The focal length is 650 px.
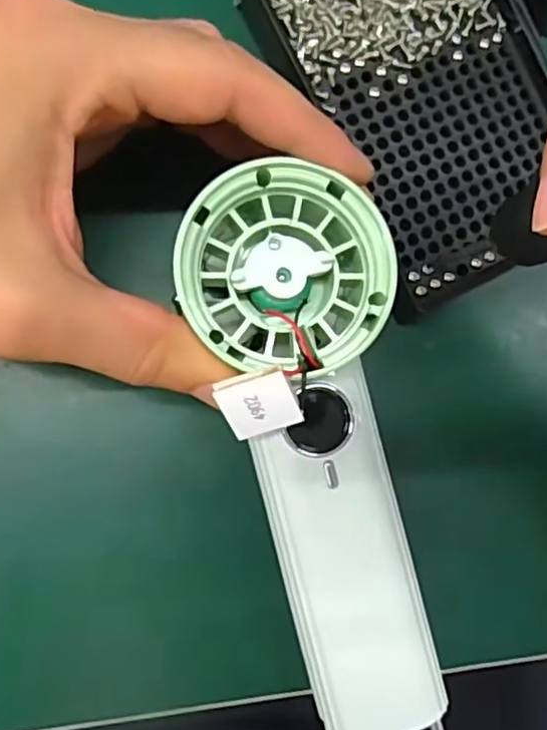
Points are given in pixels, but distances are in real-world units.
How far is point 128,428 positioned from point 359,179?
0.119 meters

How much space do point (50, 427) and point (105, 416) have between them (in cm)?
1.9

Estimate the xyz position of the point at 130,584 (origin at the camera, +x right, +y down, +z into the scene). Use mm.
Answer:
(-51, 79, 234)

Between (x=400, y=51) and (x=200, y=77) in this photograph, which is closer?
(x=200, y=77)

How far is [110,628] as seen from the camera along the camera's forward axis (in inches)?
9.18

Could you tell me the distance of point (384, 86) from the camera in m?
0.235

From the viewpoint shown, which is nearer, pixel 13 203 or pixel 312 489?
pixel 13 203

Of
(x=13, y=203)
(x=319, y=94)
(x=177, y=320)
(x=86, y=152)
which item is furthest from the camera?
(x=319, y=94)

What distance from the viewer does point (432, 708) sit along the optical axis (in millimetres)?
194

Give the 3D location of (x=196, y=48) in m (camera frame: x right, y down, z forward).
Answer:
(-0.019, -0.077, 0.161)

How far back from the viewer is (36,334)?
15.9 cm

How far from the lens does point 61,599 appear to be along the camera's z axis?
0.749ft

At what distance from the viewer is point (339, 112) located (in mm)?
232

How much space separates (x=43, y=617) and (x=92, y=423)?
0.069m

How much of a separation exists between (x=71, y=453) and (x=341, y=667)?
0.379 ft

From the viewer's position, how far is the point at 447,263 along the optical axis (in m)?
0.233

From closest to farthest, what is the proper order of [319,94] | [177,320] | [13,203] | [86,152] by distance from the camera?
[13,203], [177,320], [86,152], [319,94]

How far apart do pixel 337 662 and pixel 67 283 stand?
0.134 m

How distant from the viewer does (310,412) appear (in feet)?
0.636

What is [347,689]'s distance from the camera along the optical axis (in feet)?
0.632

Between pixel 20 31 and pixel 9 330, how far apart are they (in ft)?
0.218

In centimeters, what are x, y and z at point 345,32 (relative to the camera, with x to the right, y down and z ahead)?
(2.6, -11.8, 23.2)

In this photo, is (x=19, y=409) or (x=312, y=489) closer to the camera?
(x=312, y=489)
